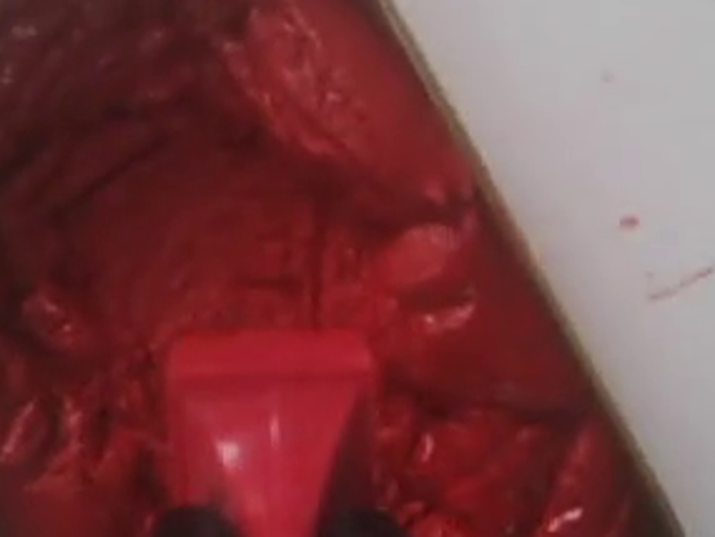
What's the camera depth reading for the spot at column 53, row 141 (inches)? Reply in plain English.
Depth: 6.5 inches.
The spot at column 284, row 58 from the spot at column 530, row 518, distance (inches)? Reply in plain English.
The distance is about 2.7 inches.
is the camera less than 3 inches away from the spot at column 543, row 405
(Y/N)
N
From the camera, how far is the spot at column 94, row 262 (inches)? Reply in plain English.
Roughly 6.7 inches from the viewpoint.
